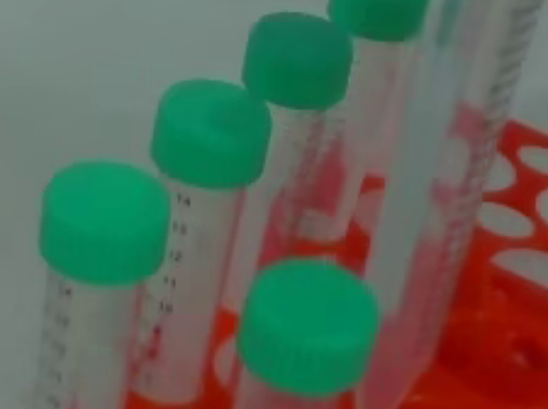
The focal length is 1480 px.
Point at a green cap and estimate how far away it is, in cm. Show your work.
Position in the image: (308, 322)
Edges: (292, 393), (325, 261)
Size in the image = sqrt((325 - 292)**2 + (393 - 261)**2) = 136 px
Real size ~ 2.2 cm
Depth = focal length * real size / size in the image = 1480 * 2.2 / 136 = 23.9 cm
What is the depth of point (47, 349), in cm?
25.6
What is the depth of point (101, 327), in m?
0.249
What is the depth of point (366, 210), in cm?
36.3
